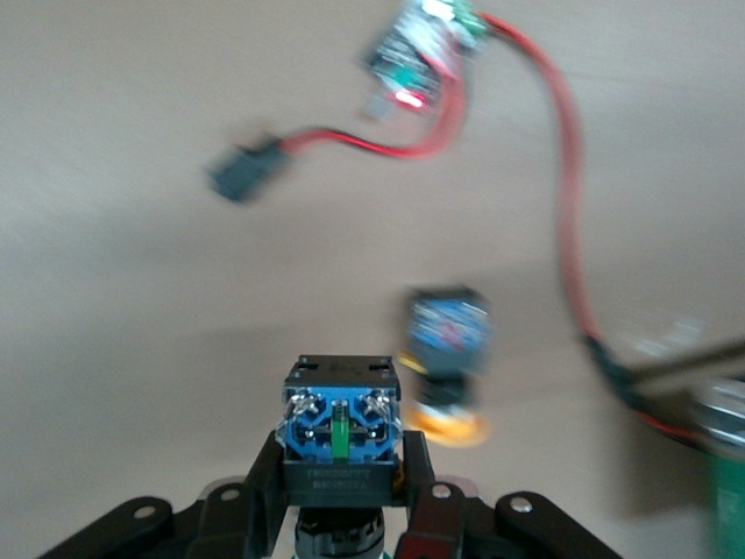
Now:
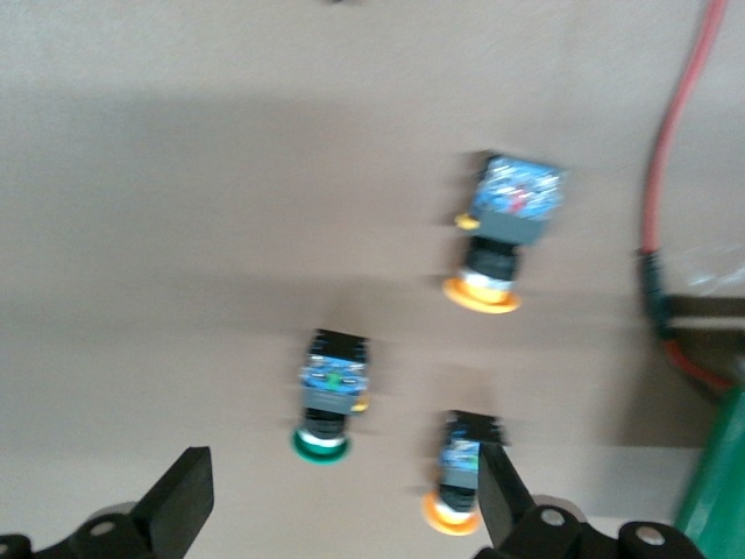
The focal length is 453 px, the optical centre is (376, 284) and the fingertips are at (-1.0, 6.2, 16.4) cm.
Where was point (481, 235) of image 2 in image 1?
[428, 373]
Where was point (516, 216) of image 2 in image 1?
[452, 347]
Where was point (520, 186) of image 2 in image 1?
[446, 321]
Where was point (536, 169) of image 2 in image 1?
[453, 302]
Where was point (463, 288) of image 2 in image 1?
[429, 421]
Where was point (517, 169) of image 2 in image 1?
[437, 306]
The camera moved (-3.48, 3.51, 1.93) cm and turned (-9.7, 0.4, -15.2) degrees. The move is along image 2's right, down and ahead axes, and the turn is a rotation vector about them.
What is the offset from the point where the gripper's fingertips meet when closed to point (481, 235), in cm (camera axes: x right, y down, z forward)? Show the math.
Same point in image 1: (428, 373)
Lens distortion: small
With the camera's turn undone = (428, 373) rotated by (9.7, -0.4, 15.2) degrees = (409, 306)
Shift in x = 409 - 481 = -72 px
Pixels from centre = 409 - 376 = 33 px
Depth = (focal length * move right - pixels from centre * move ahead) / shift = (453 * (-3.48) - 33 * 1.93) / (-72) = (-1576.44 - 63.69) / (-72) = -1640.13 / (-72) = 22.8 cm
Right of the camera = (x - centre x) * depth / focal length = (481 - 376) * 22.8 / 453 = 5.3 cm
Down from the camera = (y - centre y) * depth / focal length = (235 - 284) * 22.8 / 453 = -2.5 cm
From the fingertips = (right, down, depth) - fingertips = (5.3, -2.5, 22.8) - (-1.0, 6.2, 16.4) = (6.3, -8.7, 6.4) cm
If I closed now, would that point be between the fingertips? no
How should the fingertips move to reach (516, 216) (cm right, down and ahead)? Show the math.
Same point in image 1: (452, 347)
Lens distortion: small
With the camera's turn undone = (452, 347) rotated by (9.7, -0.4, 15.2) degrees = (439, 288)
Shift in x = 439 - 516 = -77 px
Pixels from centre = 439 - 376 = 63 px
Depth = (focal length * move right - pixels from centre * move ahead) / shift = (453 * (-3.48) - 63 * 1.93) / (-77) = (-1576.44 - 121.59) / (-77) = -1698.03 / (-77) = 22.1 cm
Right of the camera = (x - centre x) * depth / focal length = (516 - 376) * 22.1 / 453 = 6.8 cm
Down from the camera = (y - centre y) * depth / focal length = (216 - 284) * 22.1 / 453 = -3.3 cm
From the fingertips = (right, down, depth) - fingertips = (6.8, -3.3, 22.1) - (-1.0, 6.2, 16.4) = (7.8, -9.5, 5.7) cm
If I closed now, would that point be between the fingertips? no
